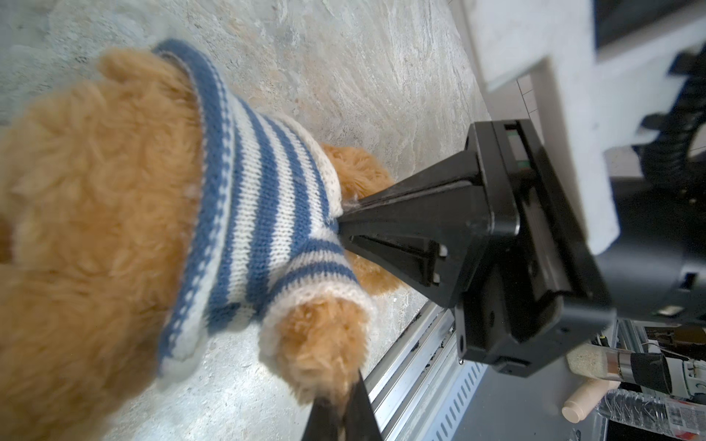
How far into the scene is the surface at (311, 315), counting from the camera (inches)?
Looks like 3.1 in.
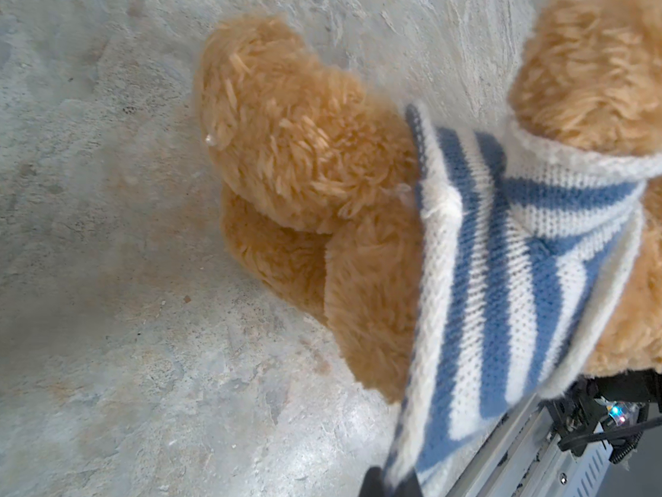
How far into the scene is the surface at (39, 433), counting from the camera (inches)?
Looks like 7.9 in.
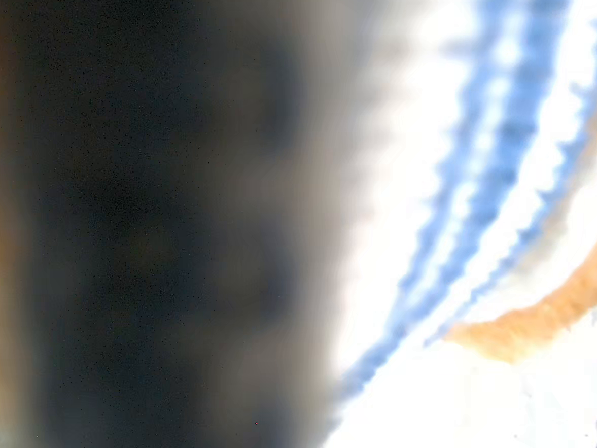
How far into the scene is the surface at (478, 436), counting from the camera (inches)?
Looks like 6.3 in.
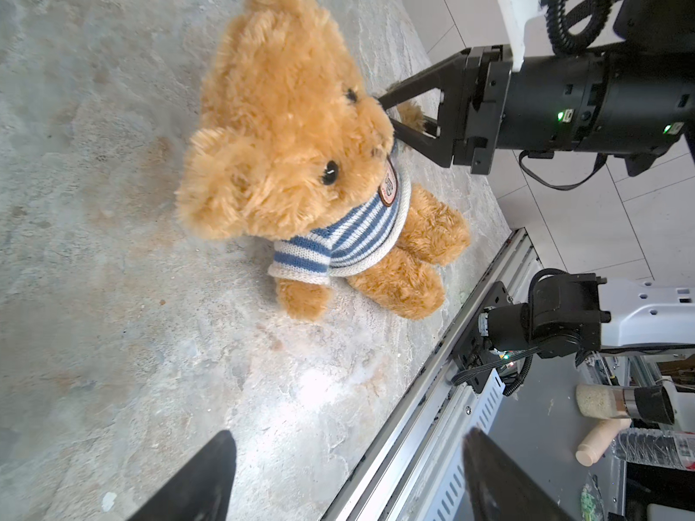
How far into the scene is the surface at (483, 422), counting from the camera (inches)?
Looks like 15.7 in.
